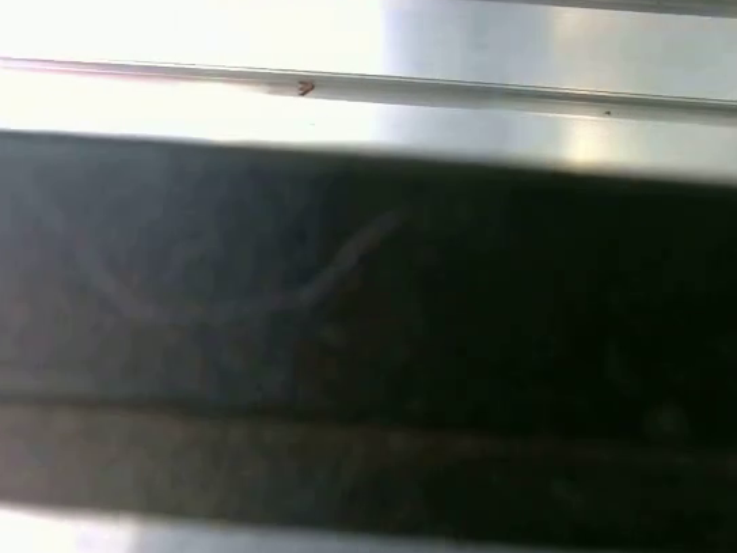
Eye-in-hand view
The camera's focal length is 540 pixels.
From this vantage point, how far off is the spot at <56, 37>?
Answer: 7.8 in
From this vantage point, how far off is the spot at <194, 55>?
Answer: 7.8 in
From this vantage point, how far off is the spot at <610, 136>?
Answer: 7.7 in
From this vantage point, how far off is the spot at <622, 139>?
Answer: 7.7 in
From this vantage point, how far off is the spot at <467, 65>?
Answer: 7.8 in
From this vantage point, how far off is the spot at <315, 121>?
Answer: 7.7 in
